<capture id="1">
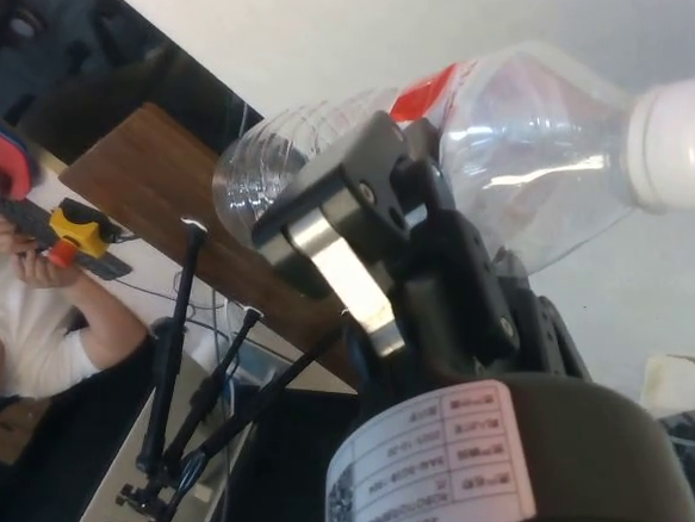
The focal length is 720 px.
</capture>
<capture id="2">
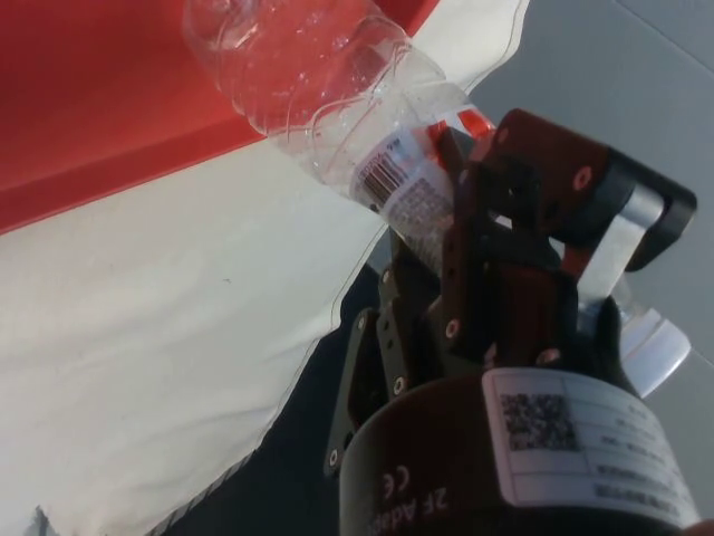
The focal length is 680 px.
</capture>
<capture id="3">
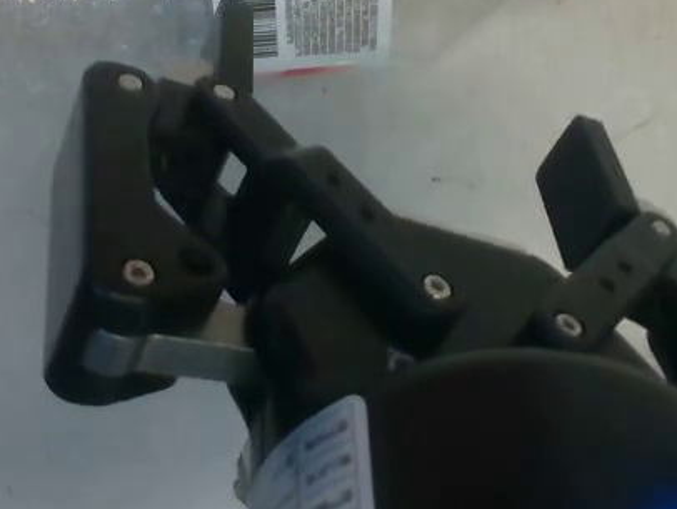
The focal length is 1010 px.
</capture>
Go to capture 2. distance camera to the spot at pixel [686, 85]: 41 in
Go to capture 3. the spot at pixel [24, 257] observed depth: 15 in
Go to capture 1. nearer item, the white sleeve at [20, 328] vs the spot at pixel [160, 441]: the spot at pixel [160, 441]
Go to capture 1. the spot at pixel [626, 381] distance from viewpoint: 31 in
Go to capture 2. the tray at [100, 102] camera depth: 11 in
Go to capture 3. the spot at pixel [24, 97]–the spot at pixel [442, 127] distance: 6 in
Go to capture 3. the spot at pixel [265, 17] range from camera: 11 in
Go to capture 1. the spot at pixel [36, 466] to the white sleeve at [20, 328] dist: 65 in
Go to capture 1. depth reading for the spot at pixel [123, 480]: 48 in
